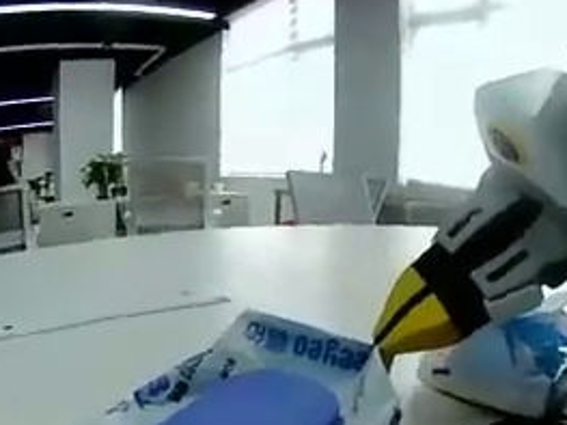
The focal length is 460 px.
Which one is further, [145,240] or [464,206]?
[145,240]

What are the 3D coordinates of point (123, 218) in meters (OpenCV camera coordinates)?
(-1.041, 0.005, 2.908)

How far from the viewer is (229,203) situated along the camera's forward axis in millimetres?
3505

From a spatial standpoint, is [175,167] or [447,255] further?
[175,167]

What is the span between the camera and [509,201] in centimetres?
23.8

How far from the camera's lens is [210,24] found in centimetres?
497.3

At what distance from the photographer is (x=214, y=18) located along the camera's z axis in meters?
4.787

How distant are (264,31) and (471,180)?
265.0 centimetres

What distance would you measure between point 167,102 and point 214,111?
1256 millimetres

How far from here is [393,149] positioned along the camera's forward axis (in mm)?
3010

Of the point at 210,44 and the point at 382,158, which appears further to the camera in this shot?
the point at 210,44

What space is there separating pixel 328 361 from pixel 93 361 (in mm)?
183

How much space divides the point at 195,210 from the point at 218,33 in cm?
298.8

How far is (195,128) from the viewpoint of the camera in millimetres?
5263

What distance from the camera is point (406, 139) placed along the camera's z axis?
295.3cm

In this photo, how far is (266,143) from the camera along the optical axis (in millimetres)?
4264

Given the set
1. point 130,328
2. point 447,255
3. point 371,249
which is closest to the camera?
point 447,255

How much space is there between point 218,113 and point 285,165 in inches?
49.94

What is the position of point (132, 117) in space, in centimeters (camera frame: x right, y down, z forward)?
(-216.4, -151.9, 649.6)

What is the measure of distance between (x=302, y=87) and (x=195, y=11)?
5.645ft

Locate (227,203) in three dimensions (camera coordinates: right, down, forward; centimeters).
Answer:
(-42.3, -7.1, 349.7)

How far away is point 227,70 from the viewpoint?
4.844 m

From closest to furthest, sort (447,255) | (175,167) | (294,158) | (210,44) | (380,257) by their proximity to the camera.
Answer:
(447,255), (380,257), (175,167), (294,158), (210,44)
